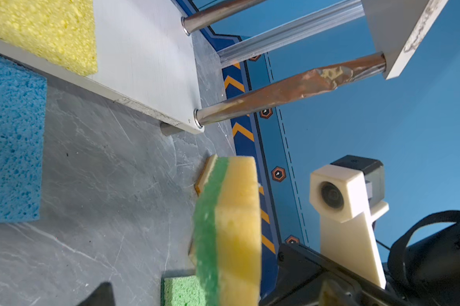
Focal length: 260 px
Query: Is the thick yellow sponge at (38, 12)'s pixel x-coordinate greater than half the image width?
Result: no
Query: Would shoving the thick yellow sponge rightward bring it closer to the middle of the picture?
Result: yes
